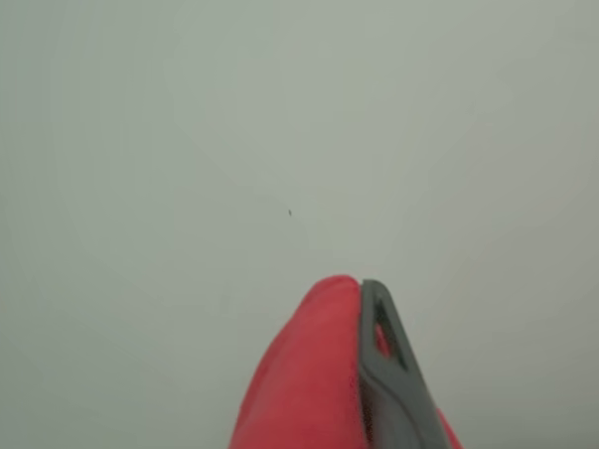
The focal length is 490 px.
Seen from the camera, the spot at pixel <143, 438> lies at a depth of 694 mm.
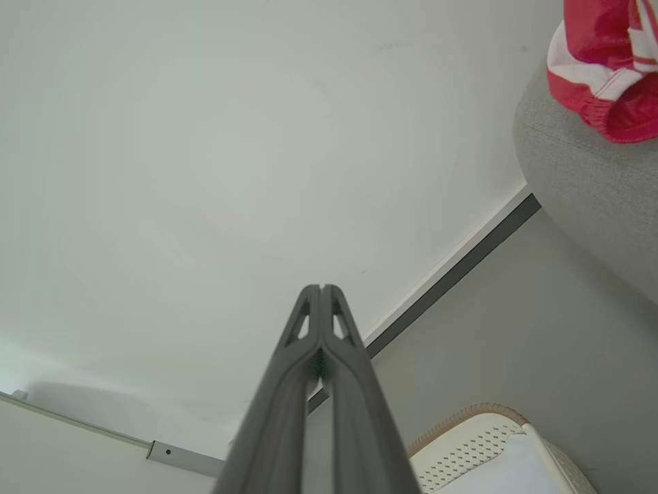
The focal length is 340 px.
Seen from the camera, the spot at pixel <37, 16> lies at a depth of 485 mm.
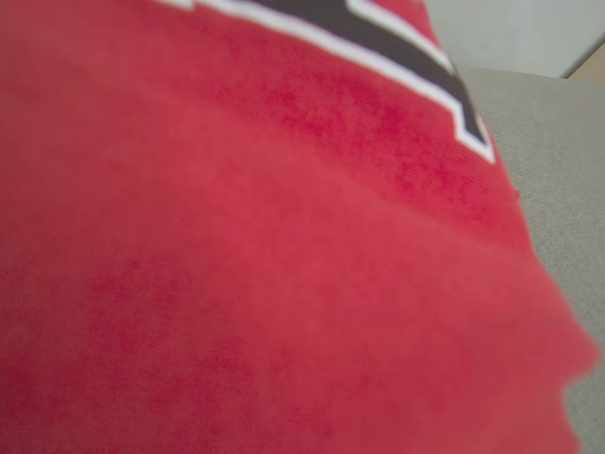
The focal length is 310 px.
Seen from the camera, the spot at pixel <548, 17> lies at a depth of 542 mm.
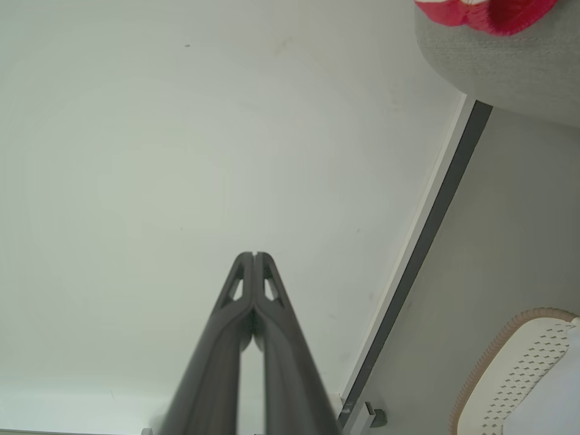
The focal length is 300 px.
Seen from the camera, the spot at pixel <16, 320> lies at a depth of 685 mm.
